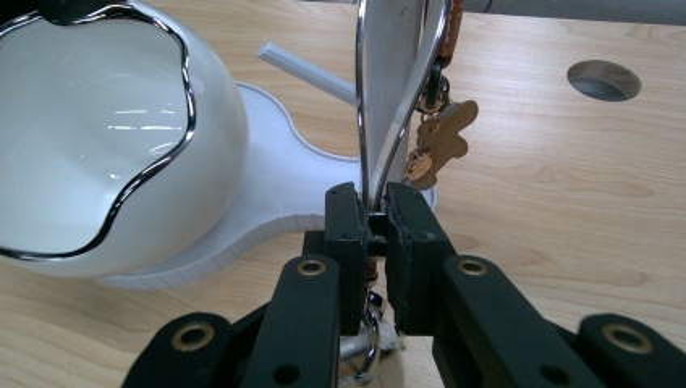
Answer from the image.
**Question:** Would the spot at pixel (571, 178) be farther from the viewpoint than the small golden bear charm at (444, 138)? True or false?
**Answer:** true

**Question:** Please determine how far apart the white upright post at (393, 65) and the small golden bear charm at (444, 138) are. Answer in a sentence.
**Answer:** They're about 0.082 m apart.

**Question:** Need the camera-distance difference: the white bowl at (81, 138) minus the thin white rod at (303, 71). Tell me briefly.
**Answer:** Roughly 0.066 m.

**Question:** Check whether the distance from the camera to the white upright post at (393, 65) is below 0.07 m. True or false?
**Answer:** false

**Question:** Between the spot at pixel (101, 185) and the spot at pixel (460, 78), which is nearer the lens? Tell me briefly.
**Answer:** the spot at pixel (101, 185)

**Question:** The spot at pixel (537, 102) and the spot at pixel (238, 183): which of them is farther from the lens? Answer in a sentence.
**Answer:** The spot at pixel (537, 102) is further away.

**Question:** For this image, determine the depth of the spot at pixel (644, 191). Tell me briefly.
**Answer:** 0.208 m, roughly.

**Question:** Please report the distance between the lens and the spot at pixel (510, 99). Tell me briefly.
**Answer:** 0.262 m.

